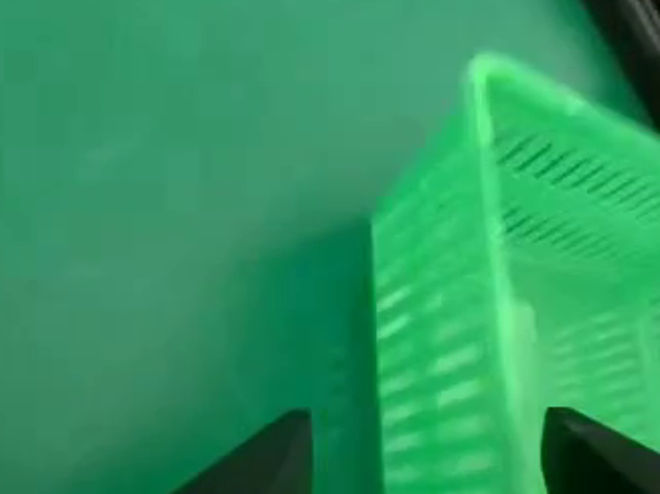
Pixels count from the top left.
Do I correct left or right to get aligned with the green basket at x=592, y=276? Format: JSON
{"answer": "right"}
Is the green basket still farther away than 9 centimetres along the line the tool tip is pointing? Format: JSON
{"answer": true}
